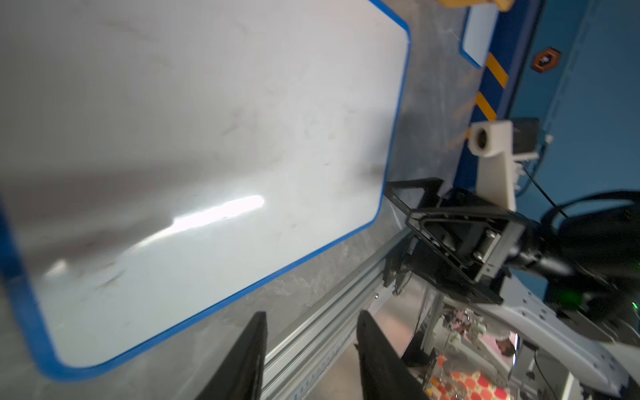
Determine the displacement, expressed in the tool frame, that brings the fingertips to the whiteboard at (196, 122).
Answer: 5.9 centimeters left / 6.8 centimeters up / 5.5 centimeters forward.
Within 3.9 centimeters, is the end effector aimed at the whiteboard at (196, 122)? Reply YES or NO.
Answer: NO.
